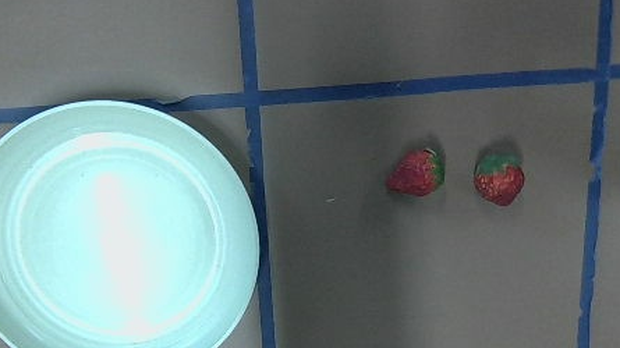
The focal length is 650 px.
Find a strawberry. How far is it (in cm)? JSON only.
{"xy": [417, 176], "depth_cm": 42.7}
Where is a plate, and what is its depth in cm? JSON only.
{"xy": [107, 230], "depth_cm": 44.7}
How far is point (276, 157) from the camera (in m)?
0.446
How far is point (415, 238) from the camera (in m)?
0.466
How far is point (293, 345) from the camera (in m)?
0.484
